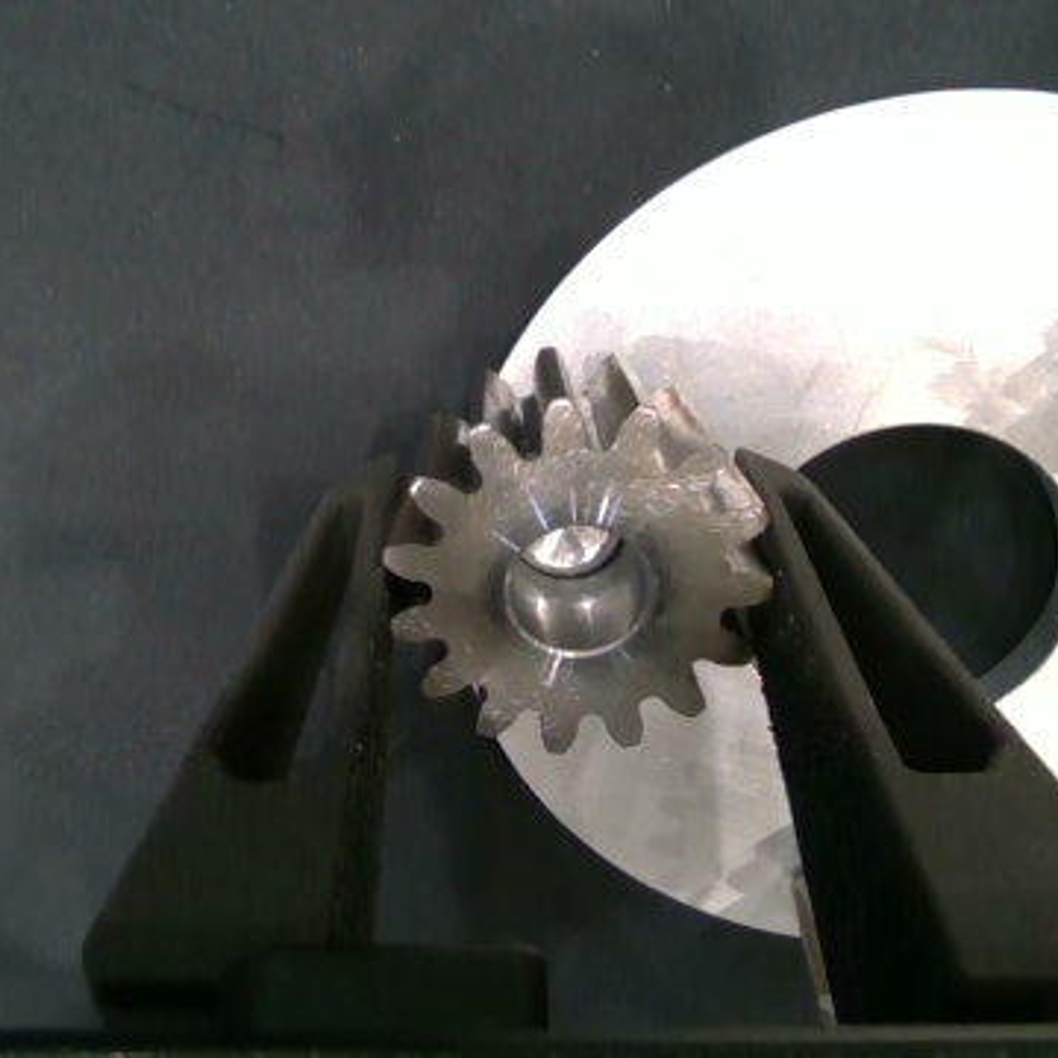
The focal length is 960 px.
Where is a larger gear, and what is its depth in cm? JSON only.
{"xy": [589, 568], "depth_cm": 10.4}
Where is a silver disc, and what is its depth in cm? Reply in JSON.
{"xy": [862, 280], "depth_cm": 12.5}
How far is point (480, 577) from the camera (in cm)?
10.0
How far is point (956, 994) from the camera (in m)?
0.063
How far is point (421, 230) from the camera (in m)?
0.140
